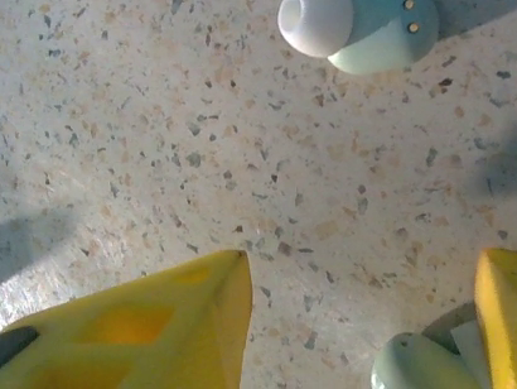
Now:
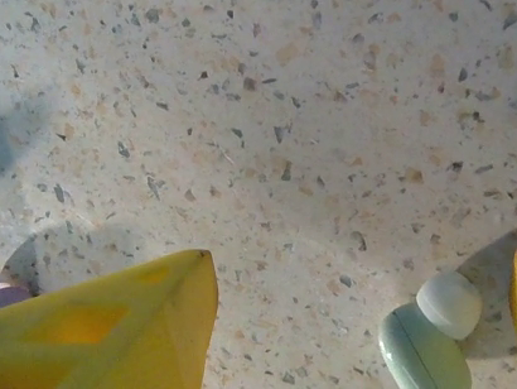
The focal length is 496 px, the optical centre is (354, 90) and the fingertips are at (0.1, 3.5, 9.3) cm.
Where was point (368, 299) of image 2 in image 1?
out of view
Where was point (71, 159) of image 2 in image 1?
[91, 275]
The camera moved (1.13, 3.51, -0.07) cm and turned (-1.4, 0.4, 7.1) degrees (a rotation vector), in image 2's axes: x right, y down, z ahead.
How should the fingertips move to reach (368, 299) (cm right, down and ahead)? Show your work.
In image 1: out of view, so can't triangulate
Depth: about 10.9 cm
Right of the camera = (x - centre x) * depth / focal length = (368 - 354) * 10.9 / 496 = 0.3 cm
Down from the camera = (y - centre y) * depth / focal length = (299 - 90) * 10.9 / 496 = 4.6 cm
From the fingertips = (right, down, depth) - fingertips = (0.3, 4.6, 10.9) - (0.1, 3.5, 9.3) = (0.2, 1.1, 1.6) cm
Is that point where the fingertips would close? maybe
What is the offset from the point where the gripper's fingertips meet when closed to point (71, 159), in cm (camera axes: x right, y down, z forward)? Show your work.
In image 1: (91, 275)
Lens distortion: small
Corrected for the turn = (91, 275) rotated by (1.4, -0.4, -7.1) degrees = (113, 293)
Disparity in y = 293 - 159 = 134 px
Pixels from centre = 293 - 90 = 203 px
Depth = (focal length * move down - pixels from centre * move ahead) / disparity = (496 * 3.51 - 203 * (-0.07)) / 134 = (1740.96 - (-14.21)) / 134 = 1755.17 / 134 = 13.1 cm
Right of the camera = (x - centre x) * depth / focal length = (71 - 354) * 13.1 / 496 = -7.5 cm
Down from the camera = (y - centre y) * depth / focal length = (159 - 90) * 13.1 / 496 = 1.8 cm
From the fingertips = (right, down, depth) - fingertips = (-7.5, 1.8, 13.1) - (0.1, 3.5, 9.3) = (-7.6, -1.7, 3.8) cm
Is that point where the fingertips would close? no
